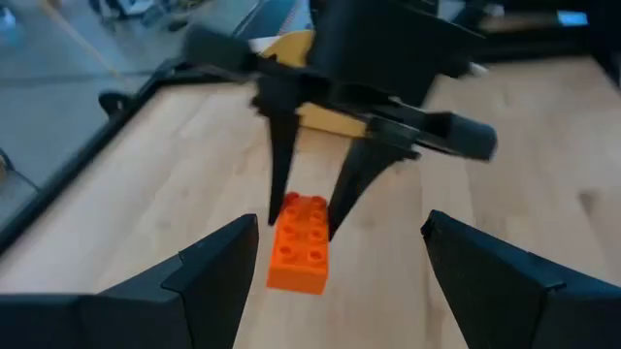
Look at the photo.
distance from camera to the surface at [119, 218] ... 39.4 centimetres
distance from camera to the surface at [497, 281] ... 7.0 centimetres
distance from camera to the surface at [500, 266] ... 6.9 centimetres
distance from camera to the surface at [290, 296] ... 28.4 centimetres
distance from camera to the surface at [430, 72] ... 13.3 centimetres
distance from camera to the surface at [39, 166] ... 211.0 centimetres
